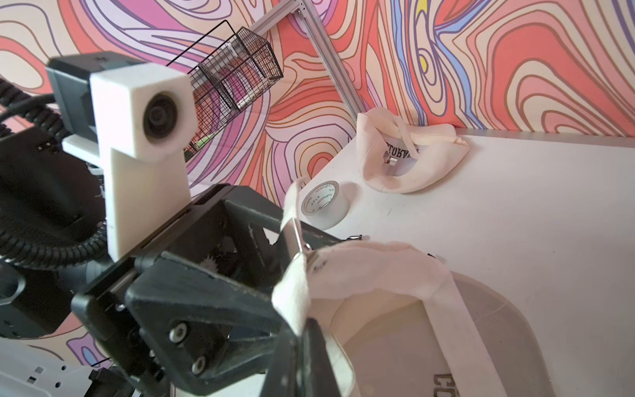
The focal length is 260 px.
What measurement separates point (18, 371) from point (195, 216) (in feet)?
1.299

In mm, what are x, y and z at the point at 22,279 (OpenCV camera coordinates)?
(-159, 41, 134)

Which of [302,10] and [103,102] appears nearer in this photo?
[103,102]

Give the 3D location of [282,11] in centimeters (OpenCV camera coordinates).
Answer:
(-9.0, -44.5, 64.3)

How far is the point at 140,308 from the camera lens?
0.105 m

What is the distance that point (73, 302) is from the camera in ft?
0.342

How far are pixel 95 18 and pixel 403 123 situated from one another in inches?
26.76

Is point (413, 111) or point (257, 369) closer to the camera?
point (257, 369)

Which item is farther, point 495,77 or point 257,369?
point 495,77

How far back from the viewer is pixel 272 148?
0.743 metres

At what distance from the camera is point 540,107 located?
43.7 cm

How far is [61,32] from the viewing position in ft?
1.573

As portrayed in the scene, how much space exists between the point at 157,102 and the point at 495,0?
484 millimetres

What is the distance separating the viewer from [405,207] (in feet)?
1.599

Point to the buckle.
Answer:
(297, 234)

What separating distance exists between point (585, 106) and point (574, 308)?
0.283m

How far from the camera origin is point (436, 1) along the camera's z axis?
1.456ft

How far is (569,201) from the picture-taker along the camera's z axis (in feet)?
1.133
